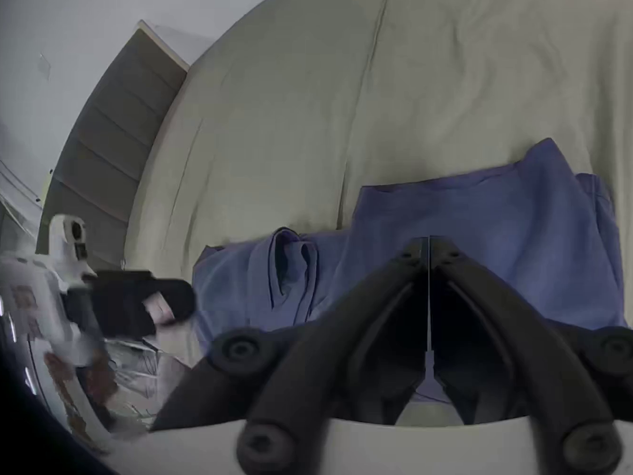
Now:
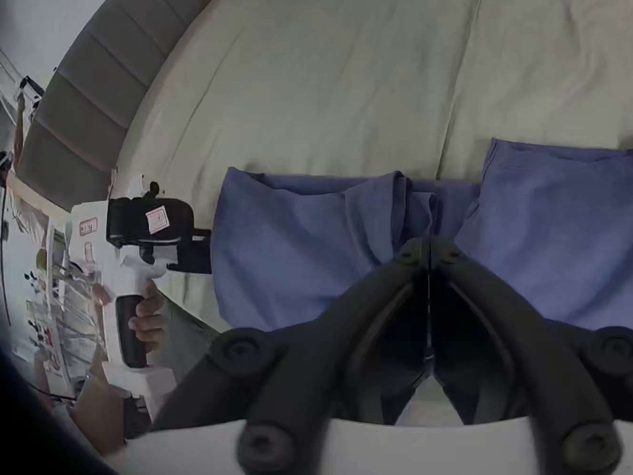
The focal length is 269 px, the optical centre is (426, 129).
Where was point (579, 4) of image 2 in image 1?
[469, 18]
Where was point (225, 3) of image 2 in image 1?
[189, 91]
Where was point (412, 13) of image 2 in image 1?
[322, 75]
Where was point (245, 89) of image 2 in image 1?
[207, 171]
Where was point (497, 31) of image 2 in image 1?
[389, 73]
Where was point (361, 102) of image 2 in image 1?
[285, 168]
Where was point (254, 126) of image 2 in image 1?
[216, 203]
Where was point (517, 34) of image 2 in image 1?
[406, 71]
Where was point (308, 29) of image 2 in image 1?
[248, 108]
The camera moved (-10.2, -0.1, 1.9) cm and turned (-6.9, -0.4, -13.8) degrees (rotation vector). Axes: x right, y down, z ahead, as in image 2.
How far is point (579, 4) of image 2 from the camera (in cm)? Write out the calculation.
Match in image 1: (469, 18)
Lens distortion: too large to triangulate
Depth by eye ≈ 28.6 cm
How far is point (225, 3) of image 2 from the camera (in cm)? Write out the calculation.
Match in image 1: (189, 91)
Lens distortion: too large to triangulate
Depth by eye ≈ 65.9 cm
